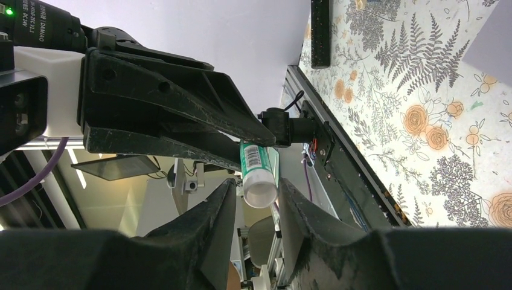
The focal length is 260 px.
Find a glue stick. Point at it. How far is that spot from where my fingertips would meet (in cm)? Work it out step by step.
Where the fingertips would meet: at (257, 180), depth ≈ 14.9 cm
Glue stick: at (260, 188), depth ≈ 14.7 cm
Forward = object depth - fingertip depth = 14.7 - 14.9 = -0.2 cm
Right of the fingertips ≈ 0.2 cm
Down from the fingertips ≈ 0.5 cm
Straight-line distance = √(forward² + right² + down²) = √((-0.2)² + 0.2² + 0.5²) = 0.6 cm
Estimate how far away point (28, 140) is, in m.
0.160
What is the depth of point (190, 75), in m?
0.199
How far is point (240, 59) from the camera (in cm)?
81.8
